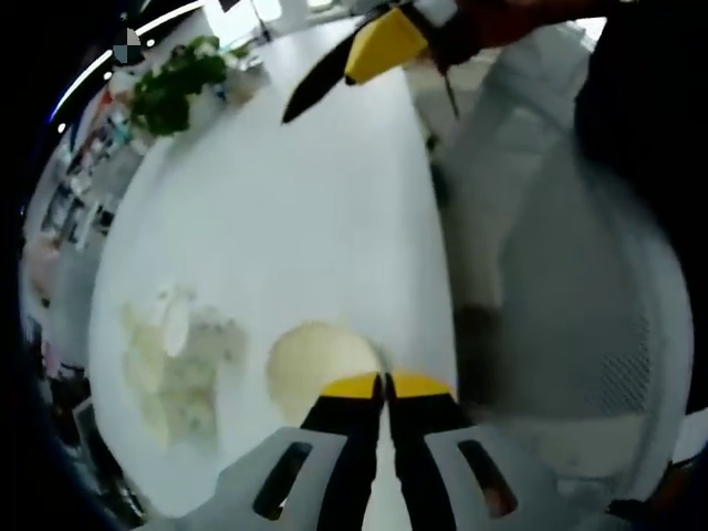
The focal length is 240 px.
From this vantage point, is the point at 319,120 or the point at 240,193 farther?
the point at 319,120

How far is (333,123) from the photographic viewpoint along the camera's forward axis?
319 millimetres

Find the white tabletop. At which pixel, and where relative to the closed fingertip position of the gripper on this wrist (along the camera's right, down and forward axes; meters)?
[288,221], offset (-0.104, -0.110, 0.138)

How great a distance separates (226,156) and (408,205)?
1.246 ft

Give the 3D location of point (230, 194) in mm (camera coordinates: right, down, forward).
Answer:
(-231, -123, 304)

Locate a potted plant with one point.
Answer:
(177, 83)

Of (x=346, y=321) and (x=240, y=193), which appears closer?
(x=346, y=321)

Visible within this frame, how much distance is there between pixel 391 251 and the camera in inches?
9.04

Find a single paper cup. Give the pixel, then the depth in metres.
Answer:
(315, 365), 0.114 metres

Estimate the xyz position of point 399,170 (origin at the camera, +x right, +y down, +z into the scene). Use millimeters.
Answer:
(27, -121, 262)

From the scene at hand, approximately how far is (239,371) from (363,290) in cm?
16.7

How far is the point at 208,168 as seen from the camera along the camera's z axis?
35.1 centimetres

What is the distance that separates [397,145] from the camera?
279mm

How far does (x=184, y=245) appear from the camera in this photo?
0.952 ft

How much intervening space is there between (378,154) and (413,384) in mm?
272

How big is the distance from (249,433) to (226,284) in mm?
179

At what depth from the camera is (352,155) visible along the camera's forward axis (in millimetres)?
284

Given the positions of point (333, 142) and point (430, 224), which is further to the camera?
point (333, 142)

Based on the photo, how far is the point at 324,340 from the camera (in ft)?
0.390

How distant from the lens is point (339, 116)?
0.325 m
